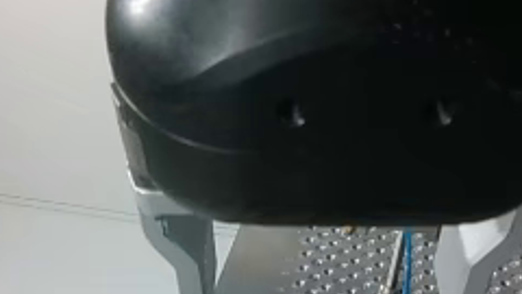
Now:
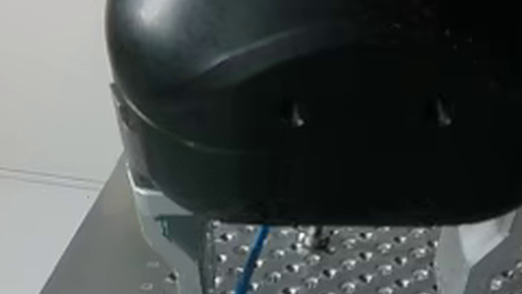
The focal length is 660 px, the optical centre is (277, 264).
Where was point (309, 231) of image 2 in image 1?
[387, 283]
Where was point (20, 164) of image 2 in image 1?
[96, 201]
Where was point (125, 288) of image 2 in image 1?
out of view
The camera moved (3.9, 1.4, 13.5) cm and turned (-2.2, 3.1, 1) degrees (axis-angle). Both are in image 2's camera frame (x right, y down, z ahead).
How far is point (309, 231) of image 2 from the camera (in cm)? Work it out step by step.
In image 1: (387, 283)
Lens distortion: small
Without the rotation = (387, 283) rotated by (2.2, -3.1, -1) degrees = (351, 256)
Disparity in x = 351 - 309 = 42 px
Pixels from centre = 351 - 277 = 74 px
Depth = (focal length · move right - pixels from centre · move ahead) / disparity = (660 · 3.9 - 74 · 13.5) / 42 = (2574 - 999) / 42 = 1575 / 42 = 37.5 cm
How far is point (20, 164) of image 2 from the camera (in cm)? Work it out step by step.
In image 1: (96, 201)
Lens distortion: small
Without the rotation = (96, 201) rotated by (2.2, -3.1, -1) degrees = (55, 178)
Disparity in x = 55 - 20 = 35 px
Pixels from centre = 55 - 277 = -222 px
Depth = (focal length · move right - pixels from centre · move ahead) / disparity = (660 · 3.9 - (-222) · 13.5) / 35 = (2574 - (-2997)) / 35 = 5571 / 35 = 159.2 cm
